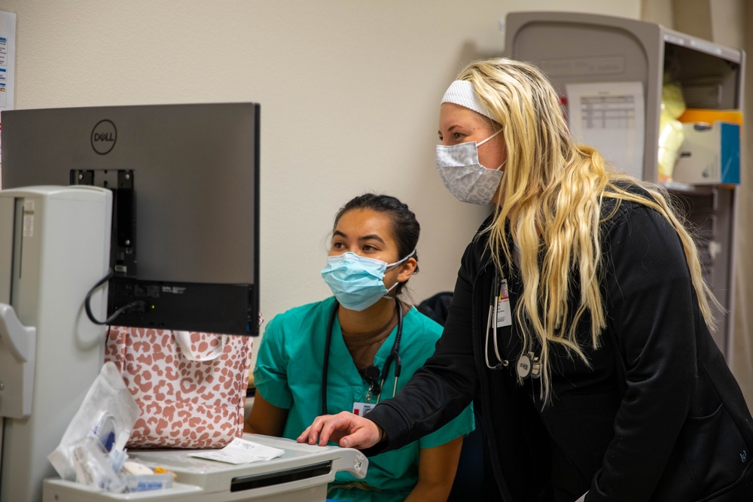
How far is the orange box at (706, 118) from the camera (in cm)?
330.3
